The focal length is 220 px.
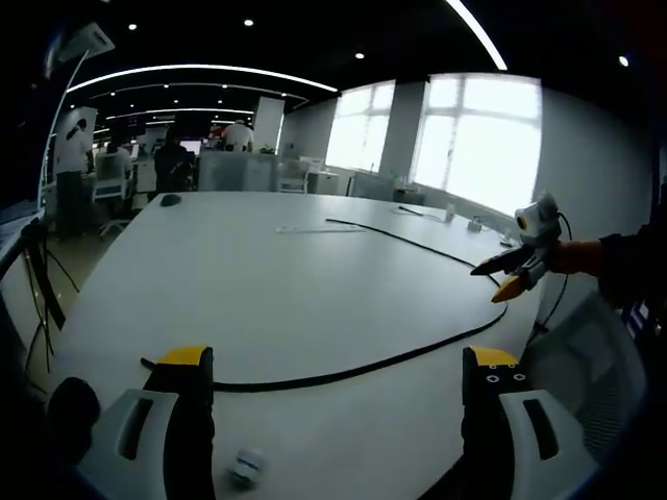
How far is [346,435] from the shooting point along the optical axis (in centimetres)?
14.3

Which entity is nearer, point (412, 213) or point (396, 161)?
point (412, 213)

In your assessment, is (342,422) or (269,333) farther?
(269,333)

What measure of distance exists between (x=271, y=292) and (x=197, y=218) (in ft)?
1.43

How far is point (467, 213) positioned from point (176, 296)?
2.74 metres

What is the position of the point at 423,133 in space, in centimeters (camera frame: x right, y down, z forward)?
(124.1, -170.8, 267.9)

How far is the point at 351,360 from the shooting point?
23.2 centimetres

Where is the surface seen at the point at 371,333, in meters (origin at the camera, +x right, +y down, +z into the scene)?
(0.046, 0.110, 0.280)

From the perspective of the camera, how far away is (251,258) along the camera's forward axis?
1.348 ft

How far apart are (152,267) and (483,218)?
8.911 ft

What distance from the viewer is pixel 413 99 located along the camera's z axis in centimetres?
260.4

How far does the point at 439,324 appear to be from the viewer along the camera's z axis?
318 millimetres

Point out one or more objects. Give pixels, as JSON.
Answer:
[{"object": "cable", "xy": [345, 374]}, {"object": "small pale gland", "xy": [247, 468]}]

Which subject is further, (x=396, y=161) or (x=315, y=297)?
(x=396, y=161)

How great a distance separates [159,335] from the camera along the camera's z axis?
18.5 cm

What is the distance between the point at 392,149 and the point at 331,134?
6.650ft

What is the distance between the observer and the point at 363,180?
112.39 inches

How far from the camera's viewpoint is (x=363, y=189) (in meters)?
2.88
